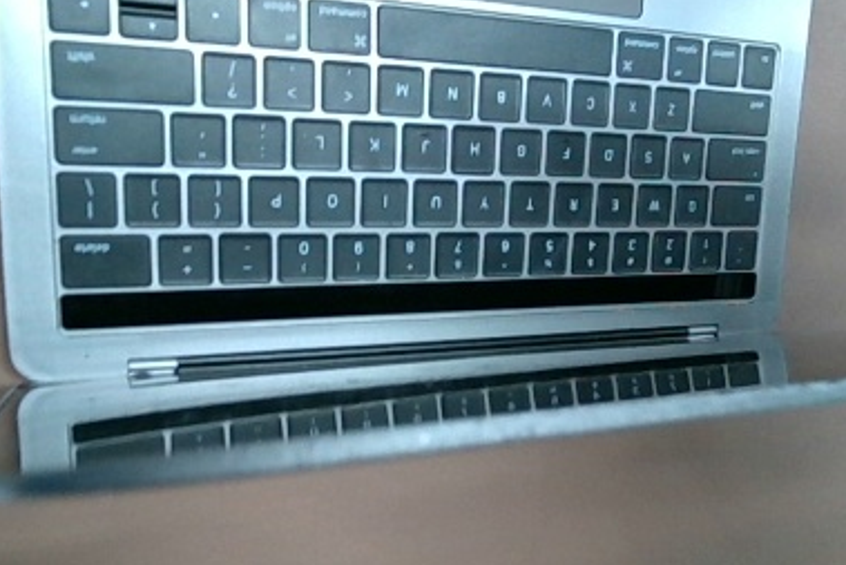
The keyboard near x=302, y=148 is approximately 10.0 cm in width.
The camera sees the keyboard near x=302, y=148 at a depth of 27.7 cm.
